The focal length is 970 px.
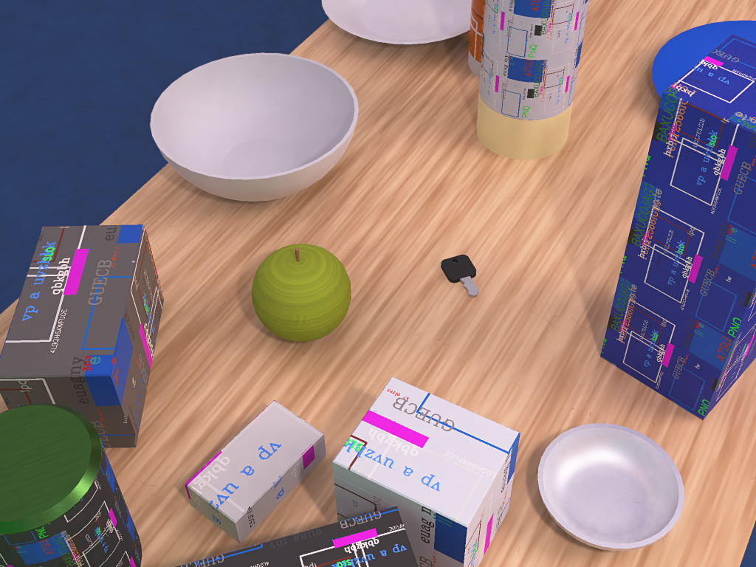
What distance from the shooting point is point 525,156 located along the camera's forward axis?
30.86 inches

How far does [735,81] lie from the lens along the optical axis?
49.4cm

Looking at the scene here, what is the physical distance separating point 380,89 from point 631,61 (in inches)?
9.07

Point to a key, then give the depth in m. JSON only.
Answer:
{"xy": [461, 272], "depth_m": 0.696}

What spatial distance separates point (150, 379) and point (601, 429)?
0.291 m

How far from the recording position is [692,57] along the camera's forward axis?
0.864 metres

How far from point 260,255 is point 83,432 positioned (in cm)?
26.3

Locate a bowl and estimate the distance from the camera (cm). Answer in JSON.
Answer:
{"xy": [255, 125], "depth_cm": 81.2}

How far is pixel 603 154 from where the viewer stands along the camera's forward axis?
0.790 metres

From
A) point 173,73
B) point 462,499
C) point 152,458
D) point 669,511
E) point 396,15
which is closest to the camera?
point 462,499

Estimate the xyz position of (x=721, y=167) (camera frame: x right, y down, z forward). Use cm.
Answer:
(17.4, -5.8, 49.1)

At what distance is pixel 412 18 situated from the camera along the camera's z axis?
0.928 meters

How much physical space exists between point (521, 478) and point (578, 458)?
3.6 centimetres

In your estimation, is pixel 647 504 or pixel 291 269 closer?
pixel 647 504

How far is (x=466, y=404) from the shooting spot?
0.622 meters

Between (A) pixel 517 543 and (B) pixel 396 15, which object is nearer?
(A) pixel 517 543

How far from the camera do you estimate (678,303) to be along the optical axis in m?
0.566

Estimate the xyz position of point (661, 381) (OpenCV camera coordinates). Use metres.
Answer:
(0.180, 0.062, 0.616)

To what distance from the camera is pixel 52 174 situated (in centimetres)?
185.2
